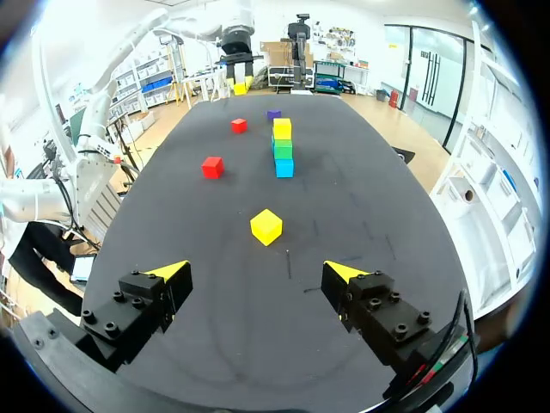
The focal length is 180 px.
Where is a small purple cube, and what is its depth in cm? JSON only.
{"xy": [271, 114], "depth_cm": 49.9}
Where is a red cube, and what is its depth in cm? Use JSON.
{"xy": [212, 167], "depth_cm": 32.0}
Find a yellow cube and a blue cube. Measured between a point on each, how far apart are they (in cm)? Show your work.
Yellow cube: pixel (266, 225), depth ≈ 22.4 cm
Blue cube: pixel (284, 165), depth ≈ 31.5 cm
Offset in the image plane ≈ 9.8 cm
Depth offset = 31.5 - 22.4 = 9.1 cm
Distance = sqrt(offset in the image plane^2 + depth offset^2) = sqrt(9.8^2 + 9.1^2) = 13.4 cm
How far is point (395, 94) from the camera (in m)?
2.85
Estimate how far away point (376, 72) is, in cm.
306.1
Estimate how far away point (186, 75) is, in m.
3.24
